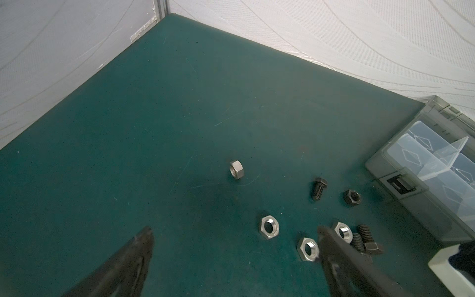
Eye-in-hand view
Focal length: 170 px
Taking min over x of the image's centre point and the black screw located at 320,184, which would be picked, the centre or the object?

The centre.

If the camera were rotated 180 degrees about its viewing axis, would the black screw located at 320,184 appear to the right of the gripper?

No.

